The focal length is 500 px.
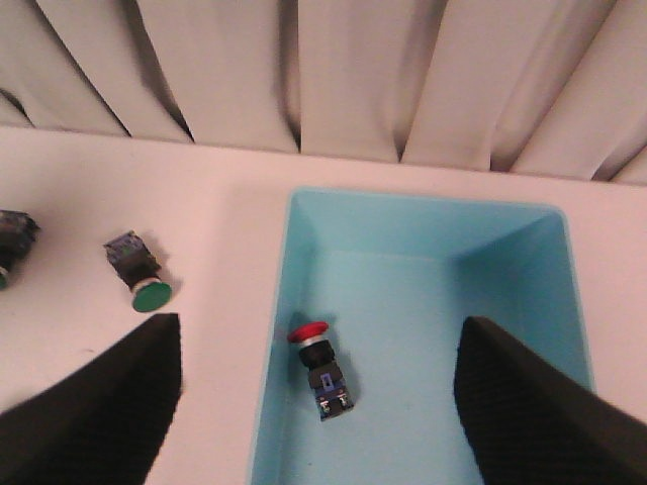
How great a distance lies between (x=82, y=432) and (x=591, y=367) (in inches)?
14.49

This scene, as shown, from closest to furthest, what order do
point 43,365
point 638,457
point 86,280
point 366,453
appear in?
point 638,457 < point 366,453 < point 43,365 < point 86,280

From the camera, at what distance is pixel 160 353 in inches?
3.93

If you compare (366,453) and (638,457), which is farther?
(366,453)

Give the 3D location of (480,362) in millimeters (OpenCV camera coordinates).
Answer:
(33, 27, 102)

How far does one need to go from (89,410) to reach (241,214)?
0.476 meters

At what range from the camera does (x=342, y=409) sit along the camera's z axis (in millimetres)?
410

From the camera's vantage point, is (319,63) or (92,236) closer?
(319,63)

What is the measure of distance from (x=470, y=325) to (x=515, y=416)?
24mm

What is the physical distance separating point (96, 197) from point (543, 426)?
56.0 cm

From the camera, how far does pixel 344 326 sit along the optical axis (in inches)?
18.75

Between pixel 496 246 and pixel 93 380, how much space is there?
44.4 cm

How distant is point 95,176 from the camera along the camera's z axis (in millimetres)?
570

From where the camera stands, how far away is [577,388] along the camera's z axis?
0.083 metres

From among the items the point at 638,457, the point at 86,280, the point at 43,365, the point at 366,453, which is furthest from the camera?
the point at 86,280

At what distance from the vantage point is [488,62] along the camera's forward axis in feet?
1.322

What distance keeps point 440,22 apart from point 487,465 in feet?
1.251

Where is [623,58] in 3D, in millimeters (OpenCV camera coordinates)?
(233, -133, 386)

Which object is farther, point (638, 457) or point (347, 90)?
point (347, 90)

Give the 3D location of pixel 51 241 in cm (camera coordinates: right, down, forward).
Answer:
(-28.4, 1.2, 53.0)

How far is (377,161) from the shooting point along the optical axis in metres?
0.568

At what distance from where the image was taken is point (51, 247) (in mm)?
527

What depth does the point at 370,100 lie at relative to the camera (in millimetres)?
475
